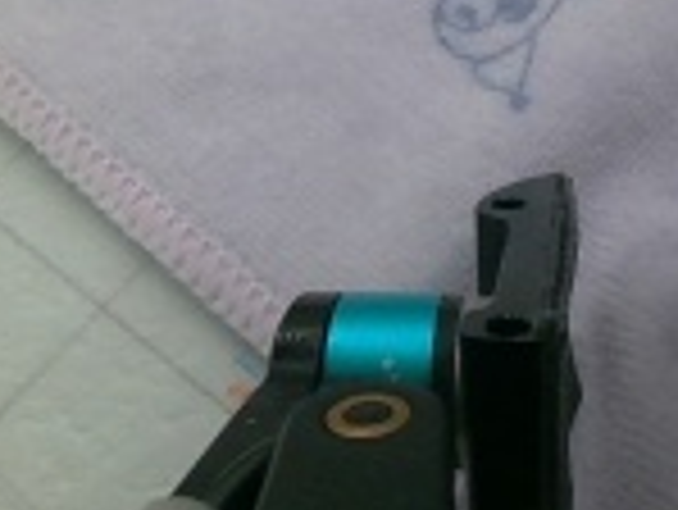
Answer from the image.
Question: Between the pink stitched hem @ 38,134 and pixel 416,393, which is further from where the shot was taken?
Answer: The pink stitched hem @ 38,134, it's more distant.

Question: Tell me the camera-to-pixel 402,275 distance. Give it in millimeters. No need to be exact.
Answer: Around 113 millimetres.

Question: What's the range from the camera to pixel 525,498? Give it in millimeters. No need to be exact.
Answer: Depth: 73 millimetres.

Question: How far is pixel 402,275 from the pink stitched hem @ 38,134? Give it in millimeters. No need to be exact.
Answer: The distance is about 53 millimetres.

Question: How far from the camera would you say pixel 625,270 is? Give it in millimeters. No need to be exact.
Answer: Approximately 98 millimetres.

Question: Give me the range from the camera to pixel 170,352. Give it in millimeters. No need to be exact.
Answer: It's roughly 120 millimetres from the lens.

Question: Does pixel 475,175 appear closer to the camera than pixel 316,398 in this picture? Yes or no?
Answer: no

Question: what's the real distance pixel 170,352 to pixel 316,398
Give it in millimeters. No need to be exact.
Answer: 49 millimetres

